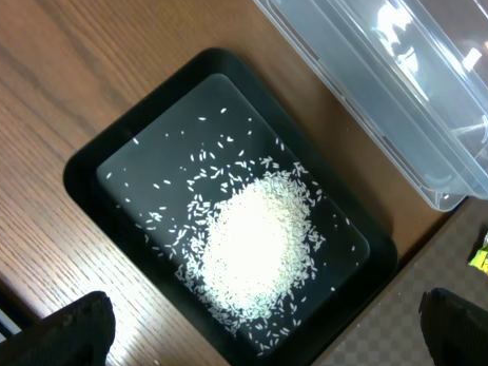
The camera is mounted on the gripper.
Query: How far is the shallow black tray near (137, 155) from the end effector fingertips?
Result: 11 inches.
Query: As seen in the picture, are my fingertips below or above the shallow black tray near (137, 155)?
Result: Below.
